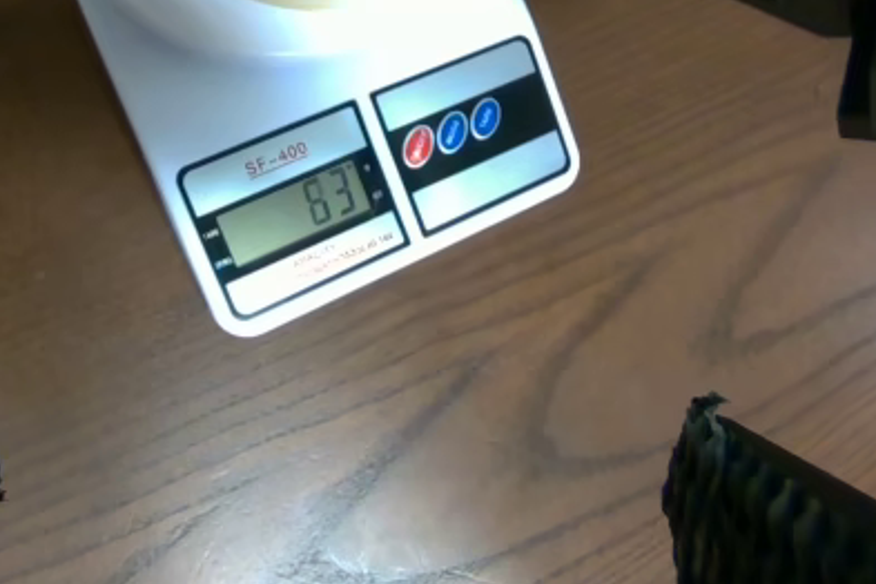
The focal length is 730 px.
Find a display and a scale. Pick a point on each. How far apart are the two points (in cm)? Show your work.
Display: at (313, 203), depth ≈ 25.0 cm
Scale: at (353, 130), depth ≈ 25.4 cm
Difference across the image ≈ 2.9 cm
Depth difference = 25.4 - 25.0 = 0.4 cm
Total distance = sqrt(difference across the image^2 + depth difference^2) = sqrt(2.9^2 + 0.4^2) = 2.9 cm
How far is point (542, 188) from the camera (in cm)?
27.5
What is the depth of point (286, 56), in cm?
24.1
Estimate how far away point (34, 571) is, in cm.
23.4
